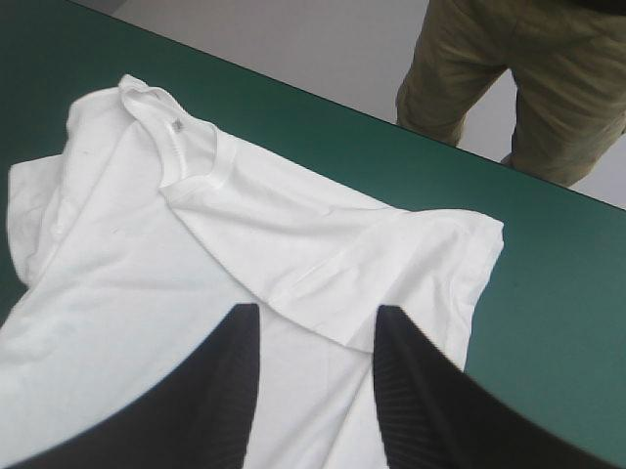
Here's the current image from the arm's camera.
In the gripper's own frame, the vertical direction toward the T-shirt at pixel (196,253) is down.
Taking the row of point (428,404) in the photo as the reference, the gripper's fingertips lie above it.
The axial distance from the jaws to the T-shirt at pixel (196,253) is 36.8cm.
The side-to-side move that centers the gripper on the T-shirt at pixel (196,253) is 12.7cm left.
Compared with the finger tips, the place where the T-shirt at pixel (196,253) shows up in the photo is higher.
